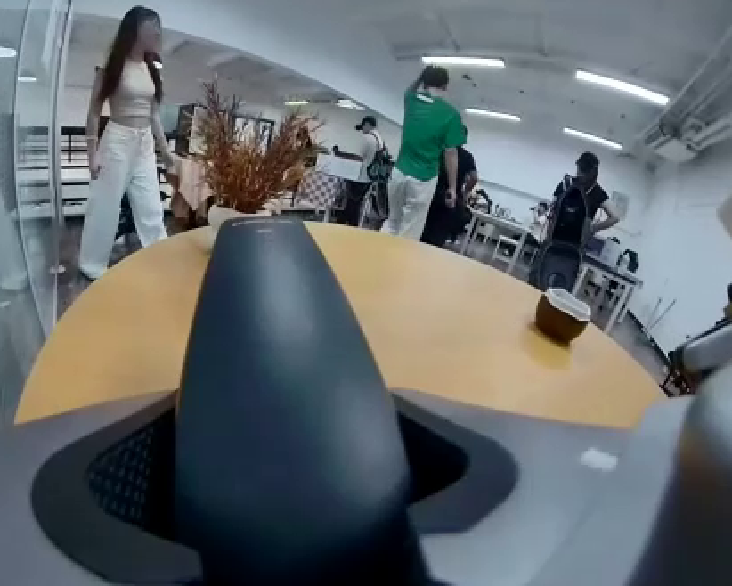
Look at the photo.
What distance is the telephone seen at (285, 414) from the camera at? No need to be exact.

about 7cm

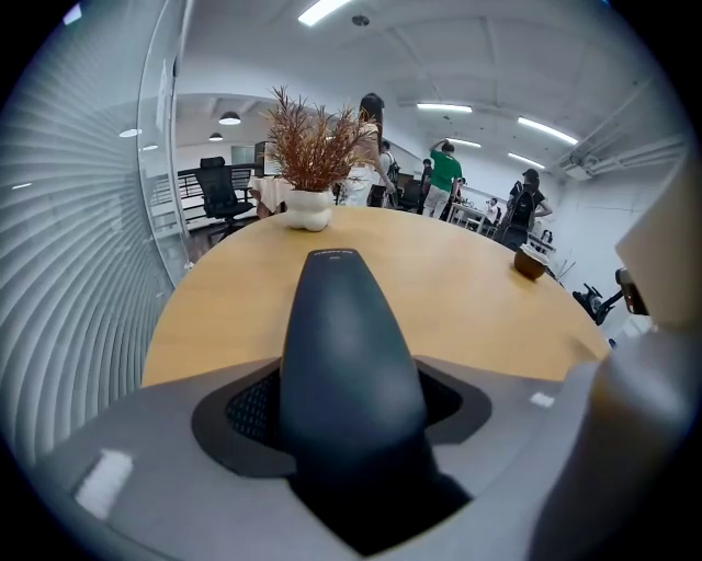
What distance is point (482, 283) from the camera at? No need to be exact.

about 25cm

